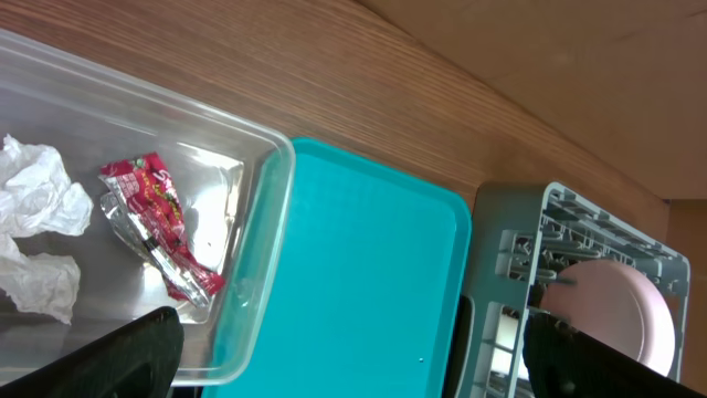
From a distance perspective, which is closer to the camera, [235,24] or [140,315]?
[140,315]

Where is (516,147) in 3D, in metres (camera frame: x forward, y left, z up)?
(0.594, -0.269, 0.087)

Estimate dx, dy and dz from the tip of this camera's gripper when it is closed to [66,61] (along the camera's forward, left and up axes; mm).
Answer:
(114, 168, 115)

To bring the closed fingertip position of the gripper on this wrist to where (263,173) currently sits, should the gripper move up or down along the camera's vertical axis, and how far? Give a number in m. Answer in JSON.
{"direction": "up", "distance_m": 0.060}

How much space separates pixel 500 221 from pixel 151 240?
0.418m

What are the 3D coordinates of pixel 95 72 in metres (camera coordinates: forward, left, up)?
(0.217, 0.158, 0.078)

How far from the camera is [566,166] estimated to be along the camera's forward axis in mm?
670

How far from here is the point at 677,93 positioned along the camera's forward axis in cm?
46.0

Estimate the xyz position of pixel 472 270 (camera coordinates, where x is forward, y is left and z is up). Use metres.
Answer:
(0.505, -0.166, -0.099)

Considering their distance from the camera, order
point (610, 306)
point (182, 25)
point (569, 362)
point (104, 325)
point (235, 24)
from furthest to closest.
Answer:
point (610, 306)
point (235, 24)
point (182, 25)
point (104, 325)
point (569, 362)

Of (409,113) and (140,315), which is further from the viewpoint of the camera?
(409,113)

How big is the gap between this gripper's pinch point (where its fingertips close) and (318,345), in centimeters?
33.5

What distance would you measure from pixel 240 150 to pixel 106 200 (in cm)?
11.8

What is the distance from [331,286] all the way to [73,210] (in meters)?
0.252

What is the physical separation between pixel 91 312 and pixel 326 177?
0.249 m

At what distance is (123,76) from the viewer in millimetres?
223

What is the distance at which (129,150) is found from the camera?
30.8 centimetres

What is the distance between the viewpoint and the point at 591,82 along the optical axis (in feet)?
1.579

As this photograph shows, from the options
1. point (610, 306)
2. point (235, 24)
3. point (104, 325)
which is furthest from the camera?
point (610, 306)

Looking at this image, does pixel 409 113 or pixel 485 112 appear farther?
pixel 485 112

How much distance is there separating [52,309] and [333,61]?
353 mm

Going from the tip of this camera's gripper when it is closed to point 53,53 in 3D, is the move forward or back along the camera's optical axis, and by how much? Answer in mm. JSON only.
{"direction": "forward", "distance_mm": 110}

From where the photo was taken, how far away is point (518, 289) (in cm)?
44.6

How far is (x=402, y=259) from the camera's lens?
1.522ft

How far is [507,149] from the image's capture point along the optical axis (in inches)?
22.93

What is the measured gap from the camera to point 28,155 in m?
0.258

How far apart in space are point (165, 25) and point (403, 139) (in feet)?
0.957
